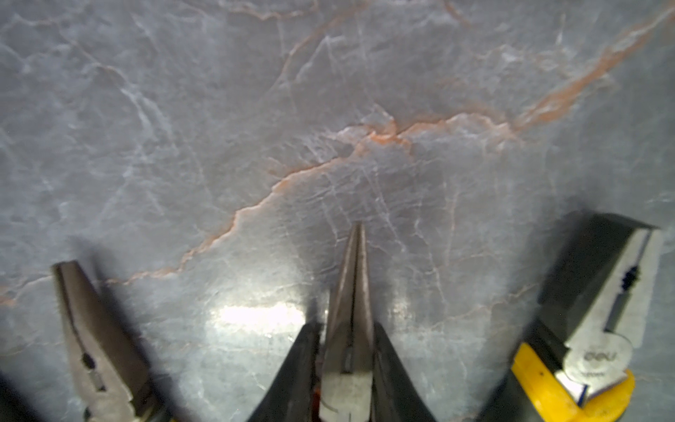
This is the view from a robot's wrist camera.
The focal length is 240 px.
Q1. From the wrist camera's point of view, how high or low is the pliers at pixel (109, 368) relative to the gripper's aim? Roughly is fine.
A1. Down: 6 millimetres

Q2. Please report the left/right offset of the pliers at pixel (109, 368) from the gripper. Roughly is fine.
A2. Left: 90 millimetres

